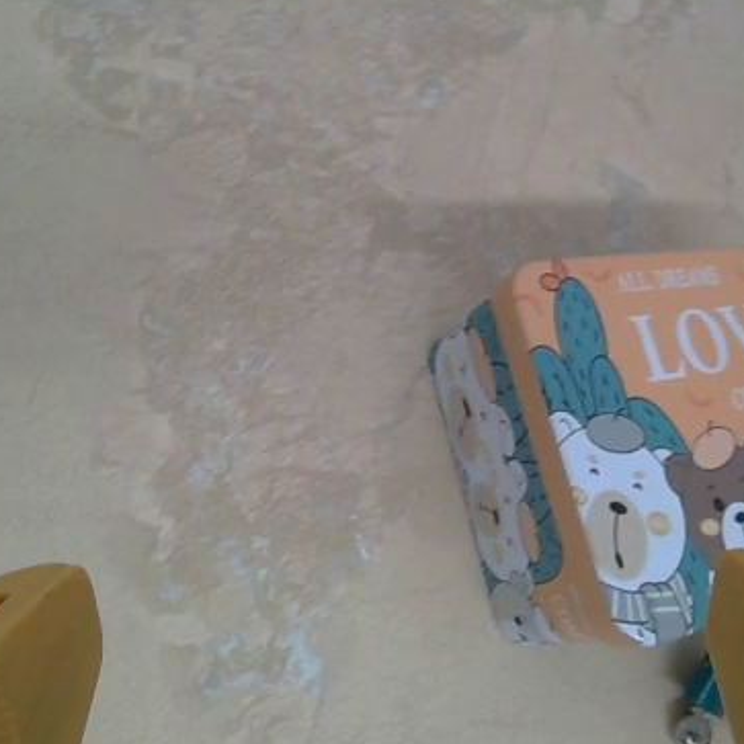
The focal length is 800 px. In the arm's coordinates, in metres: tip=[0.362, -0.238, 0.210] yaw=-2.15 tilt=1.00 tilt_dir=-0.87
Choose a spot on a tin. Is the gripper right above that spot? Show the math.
Tin: at (685, 429)
Going straight down, the gripper lands at: (146, 665)
Offset right in the image ~ 0.160 m
Offset up in the image ~ 0.076 m
Image right, in the arm's axes = (cos(yaw), sin(yaw)) = (cos(-2.15), sin(-2.15)) = (-0.547, -0.837)
Image up, in the arm's axes = (-sin(yaw), cos(yaw)) = (0.837, -0.547)
Move = offset right * image right + offset up * image up = 0.160 * (-0.547, -0.837) + 0.076 * (0.837, -0.547) = (-0.024, -0.175) m
Goal = tip + move = (0.362, -0.238) + (-0.024, -0.175) = (0.338, -0.413) m
Distance to move = sqrt((-0.024)**2 + (-0.175)**2) = 0.177 m
Lined up (within 0.02 m)? 0.177 >= 0.02, so no
